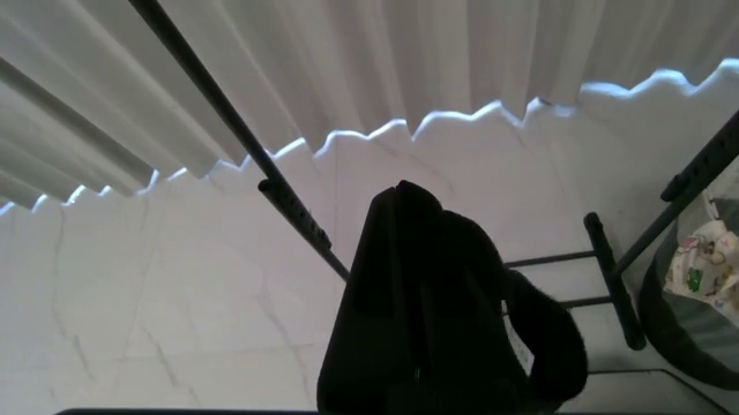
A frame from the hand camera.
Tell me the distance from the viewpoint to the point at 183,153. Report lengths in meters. around 1.57 meters
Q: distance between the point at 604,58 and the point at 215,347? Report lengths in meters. around 1.65 meters
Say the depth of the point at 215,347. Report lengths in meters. around 1.26 meters
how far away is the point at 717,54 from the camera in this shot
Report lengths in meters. around 1.23 meters
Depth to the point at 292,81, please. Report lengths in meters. around 1.31 meters
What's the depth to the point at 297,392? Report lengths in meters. around 1.13 meters
